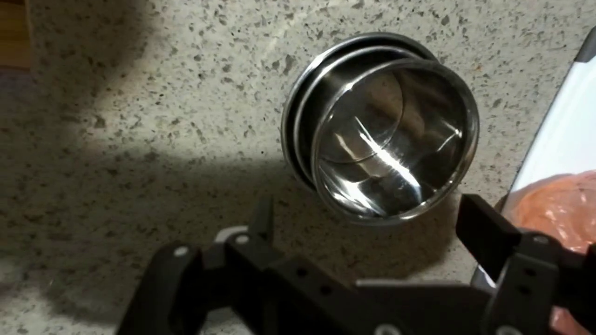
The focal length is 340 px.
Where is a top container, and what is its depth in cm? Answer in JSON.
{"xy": [396, 135], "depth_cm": 26.8}
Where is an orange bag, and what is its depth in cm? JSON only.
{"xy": [558, 205], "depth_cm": 28.6}
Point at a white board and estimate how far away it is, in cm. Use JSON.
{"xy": [563, 125], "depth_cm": 31.8}
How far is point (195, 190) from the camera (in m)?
0.272
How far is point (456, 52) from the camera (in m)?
0.270
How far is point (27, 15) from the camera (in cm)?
20.2
